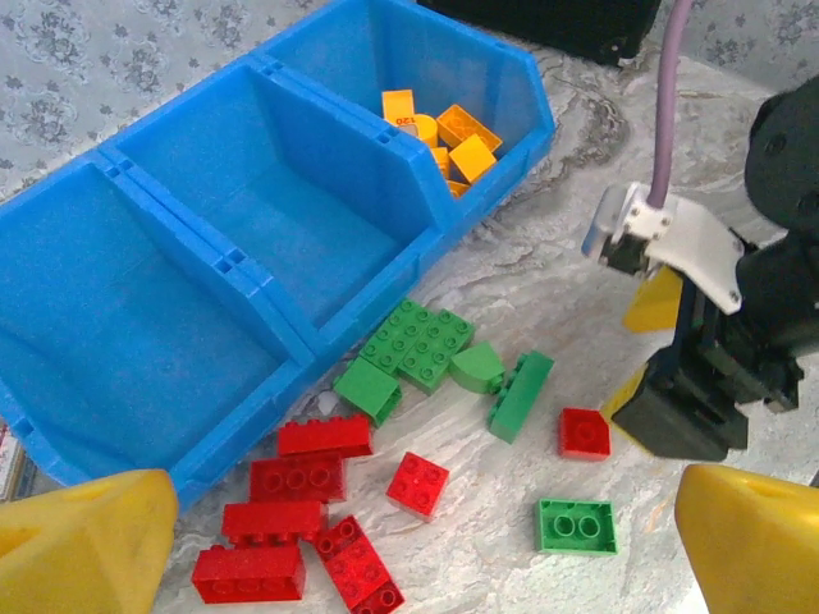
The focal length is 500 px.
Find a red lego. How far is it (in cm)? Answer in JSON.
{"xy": [346, 435], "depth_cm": 34.8}
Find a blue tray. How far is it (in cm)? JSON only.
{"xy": [209, 229], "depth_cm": 34.3}
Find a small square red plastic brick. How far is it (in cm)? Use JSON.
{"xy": [584, 429], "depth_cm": 35.5}
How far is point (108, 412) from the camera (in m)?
0.393
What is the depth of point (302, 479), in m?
0.347
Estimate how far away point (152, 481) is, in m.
0.088
